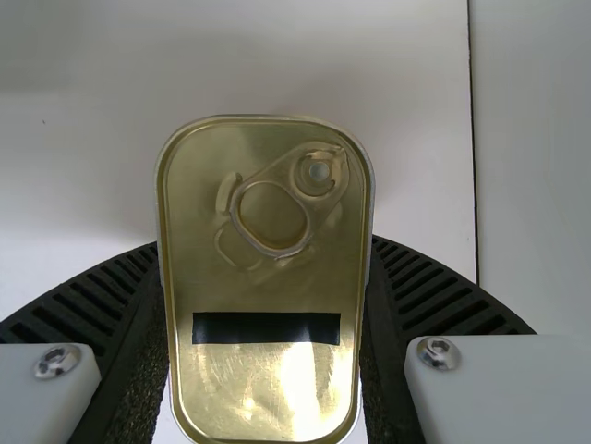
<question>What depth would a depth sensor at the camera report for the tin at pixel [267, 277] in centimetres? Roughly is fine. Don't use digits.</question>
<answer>Nine centimetres.</answer>
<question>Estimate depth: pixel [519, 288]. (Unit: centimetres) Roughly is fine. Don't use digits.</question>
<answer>Sixteen centimetres.</answer>
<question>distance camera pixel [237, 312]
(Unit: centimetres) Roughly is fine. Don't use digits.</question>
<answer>Nine centimetres.</answer>
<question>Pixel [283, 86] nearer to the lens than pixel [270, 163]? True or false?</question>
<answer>False.</answer>
